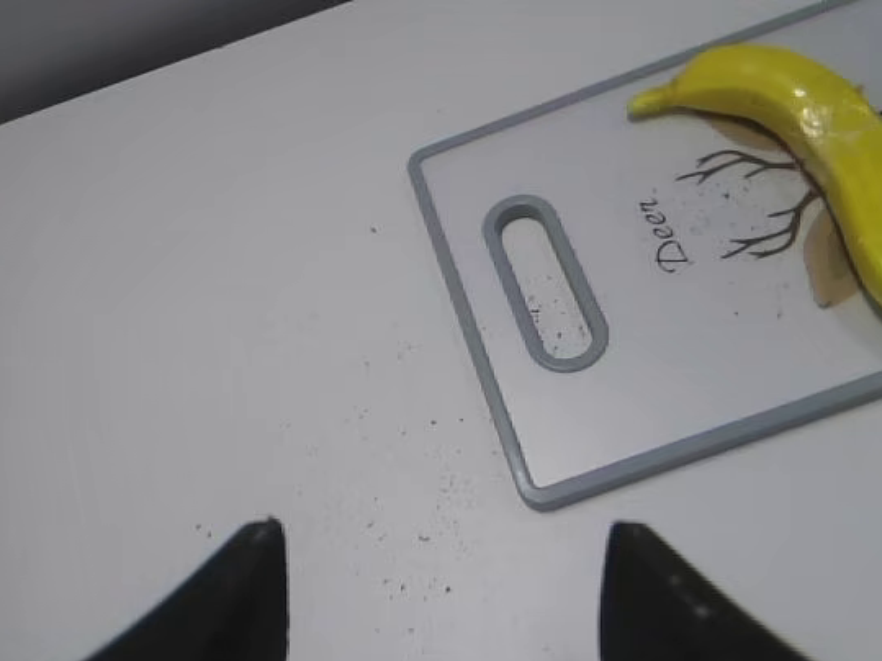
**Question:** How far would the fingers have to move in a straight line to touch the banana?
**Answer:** 36.5 centimetres

